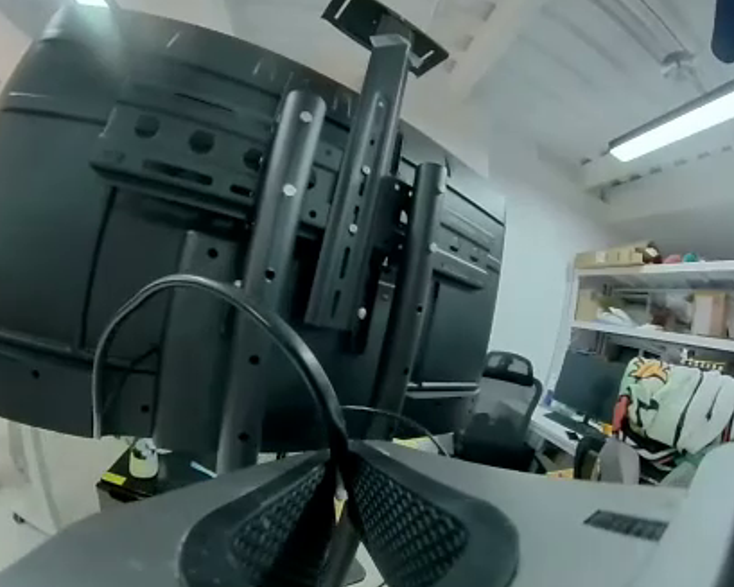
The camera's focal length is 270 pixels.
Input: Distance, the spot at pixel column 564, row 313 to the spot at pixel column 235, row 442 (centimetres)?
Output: 268.5 cm.
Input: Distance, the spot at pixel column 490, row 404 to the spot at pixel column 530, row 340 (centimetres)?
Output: 69.1 cm.
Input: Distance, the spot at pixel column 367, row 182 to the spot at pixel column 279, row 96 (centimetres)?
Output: 23.4 cm.
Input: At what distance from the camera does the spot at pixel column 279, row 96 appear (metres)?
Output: 0.396 m.
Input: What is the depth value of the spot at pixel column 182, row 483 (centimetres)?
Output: 72.4 cm.
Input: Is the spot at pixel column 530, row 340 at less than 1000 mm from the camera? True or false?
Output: False.
